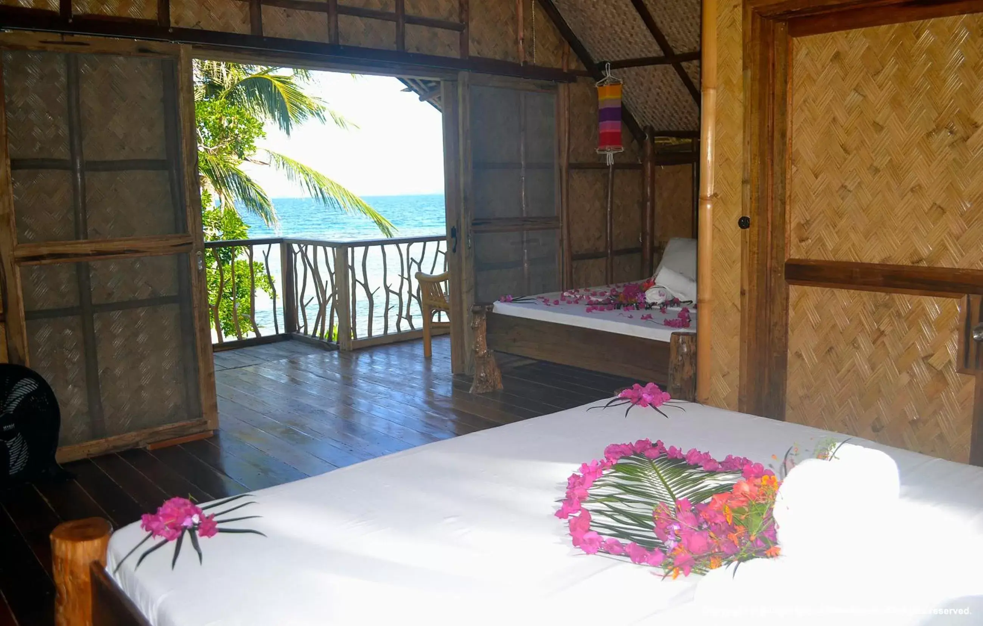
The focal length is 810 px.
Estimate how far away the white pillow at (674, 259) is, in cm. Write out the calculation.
Endpoints: (693, 238), (693, 280)
Real size ≈ 27.5 cm
Apparent size = 280 - 238 = 42 px
Distance from the camera = focal length × real size / apparent size = 810 × 27.5 / 42 = 530.4 cm
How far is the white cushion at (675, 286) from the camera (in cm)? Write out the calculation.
Endpoints: (656, 273), (696, 296)
Real size ≈ 27.3 cm
Apparent size = √((696 - 656)² + (296 - 273)²) = 46 px
Distance from the camera = focal length × real size / apparent size = 810 × 27.3 / 46 = 480.7 cm
